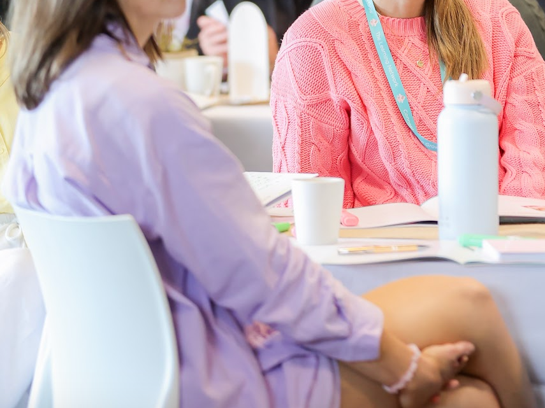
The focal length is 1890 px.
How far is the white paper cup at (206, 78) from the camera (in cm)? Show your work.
Edges: (203, 55), (203, 96)
Actual span ≈ 10.8 cm
Span in pixels = 96 − 55 = 41 px
Depth = focal length × actual span / span in pixels = 1890 × 10.8 / 41 = 497.9 cm
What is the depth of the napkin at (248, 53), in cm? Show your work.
Edges: (249, 1), (248, 102)
Actual span ≈ 26.6 cm
Span in pixels = √((249 − 248)² + (102 − 1)²) = 101 px
Depth = focal length × actual span / span in pixels = 1890 × 26.6 / 101 = 497.8 cm
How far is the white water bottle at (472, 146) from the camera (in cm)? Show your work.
Edges: (463, 73), (458, 239)
Actual span ≈ 25.8 cm
Span in pixels = √((463 − 458)² + (239 − 73)²) = 166 px
Depth = focal length × actual span / span in pixels = 1890 × 25.8 / 166 = 293.7 cm
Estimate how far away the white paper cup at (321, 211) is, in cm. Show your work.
Edges: (317, 176), (317, 245)
Actual span ≈ 10.7 cm
Span in pixels = 245 − 176 = 69 px
Depth = focal length × actual span / span in pixels = 1890 × 10.7 / 69 = 293.1 cm
